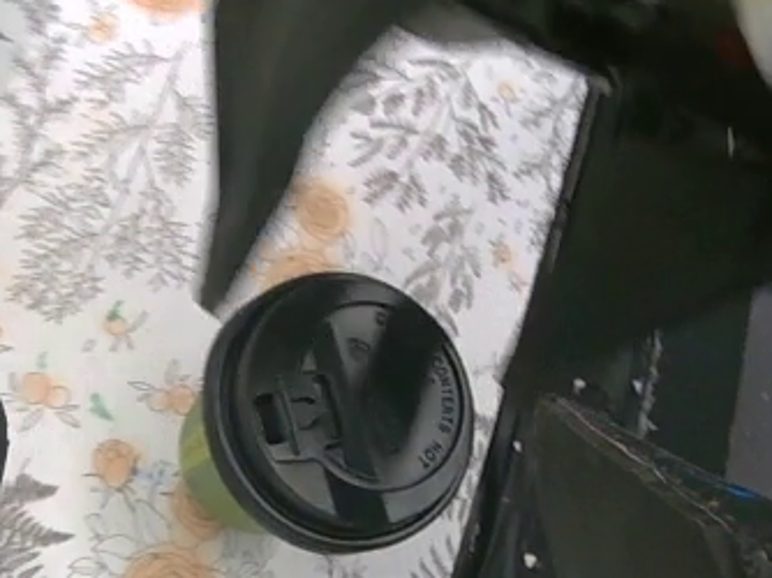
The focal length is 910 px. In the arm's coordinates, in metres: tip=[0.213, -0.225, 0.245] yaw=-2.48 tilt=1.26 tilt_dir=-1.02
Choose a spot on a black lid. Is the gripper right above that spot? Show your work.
Black lid: pixel (343, 451)
Spot straight below the gripper: (82, 552)
Error right in the picture ≈ 0.060 m
Error up in the picture ≈ 0.022 m
Picture right, in the arm's axes = (cos(yaw), sin(yaw)) = (cos(-2.48), sin(-2.48)) = (-0.789, -0.614)
Picture up, in the arm's axes = (-sin(yaw), cos(yaw)) = (0.614, -0.789)
Move = error right × picture right + error up × picture up = 0.060 × (-0.789, -0.614) + 0.022 × (0.614, -0.789) = (-0.034, -0.054) m
Goal = tip + move = (0.213, -0.225) + (-0.034, -0.054) = (0.179, -0.279) m
Distance to move = √((-0.034)² + (-0.054)²) = 0.064 m
Lined up (within 0.02 m)? 0.064 ≥ 0.02, so no
